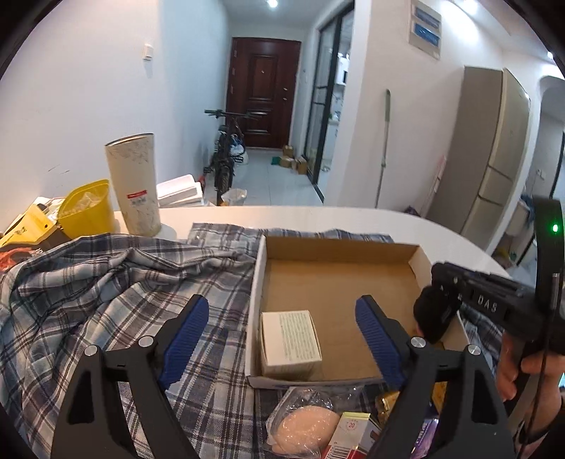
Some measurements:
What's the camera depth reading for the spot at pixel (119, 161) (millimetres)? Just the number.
228
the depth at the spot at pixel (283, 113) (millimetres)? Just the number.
3469
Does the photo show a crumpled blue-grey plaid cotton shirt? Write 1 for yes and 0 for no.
1
